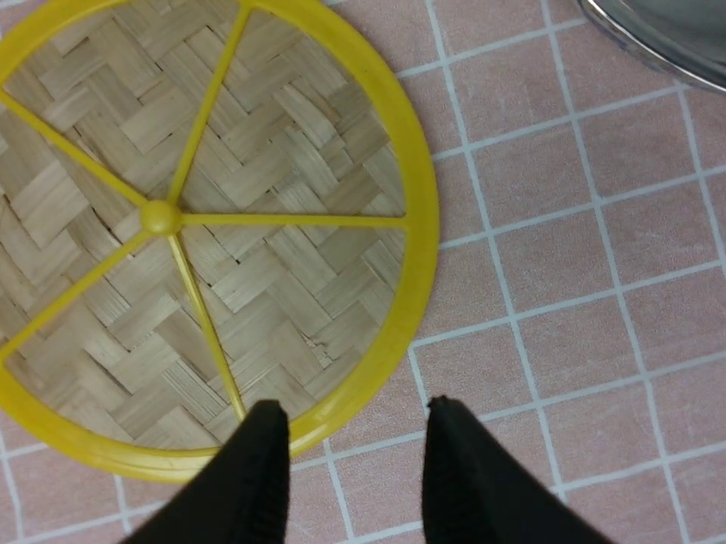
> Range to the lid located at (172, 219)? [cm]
26.4
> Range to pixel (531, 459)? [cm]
30.4
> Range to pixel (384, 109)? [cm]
28.5
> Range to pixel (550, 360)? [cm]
30.3
